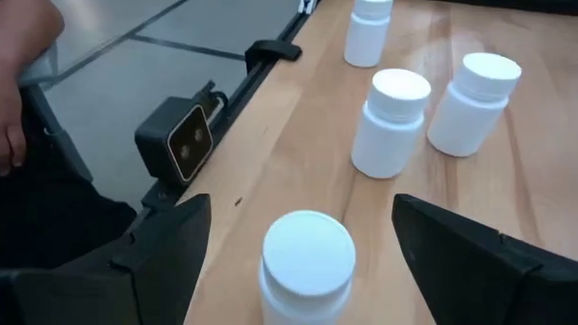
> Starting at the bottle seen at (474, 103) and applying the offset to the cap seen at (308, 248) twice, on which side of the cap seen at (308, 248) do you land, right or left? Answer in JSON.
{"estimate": "left"}
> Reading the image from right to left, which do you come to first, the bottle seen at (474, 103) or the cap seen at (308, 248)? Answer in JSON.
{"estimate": "the bottle"}
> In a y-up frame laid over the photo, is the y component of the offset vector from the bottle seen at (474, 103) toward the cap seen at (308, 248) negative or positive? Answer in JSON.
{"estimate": "negative"}
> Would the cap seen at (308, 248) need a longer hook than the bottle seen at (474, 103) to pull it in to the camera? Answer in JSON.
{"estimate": "no"}
